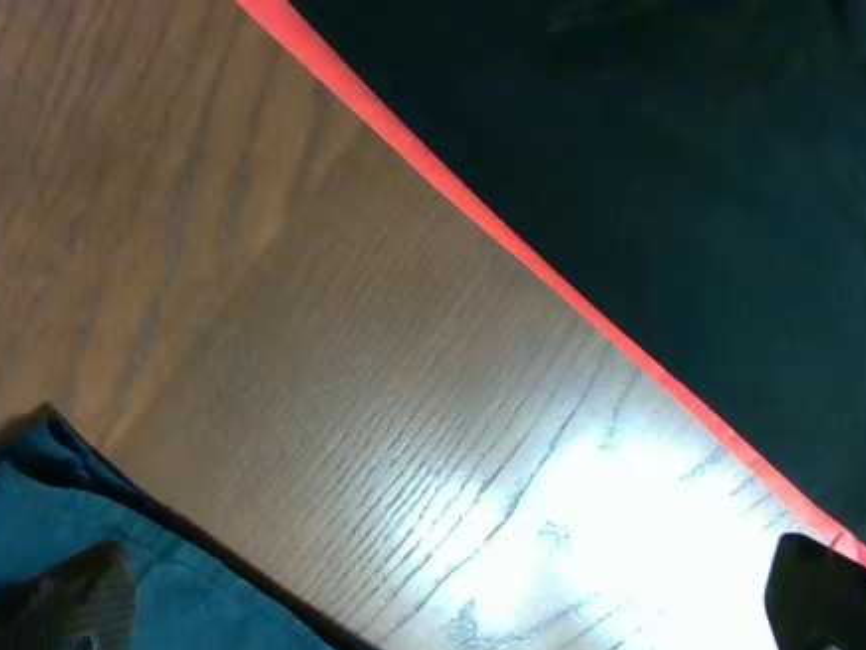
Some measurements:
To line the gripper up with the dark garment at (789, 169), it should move 14.1 centimeters to the right and 3.1 centimeters up.
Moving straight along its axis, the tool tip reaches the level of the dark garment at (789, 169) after 20.1 centimeters.
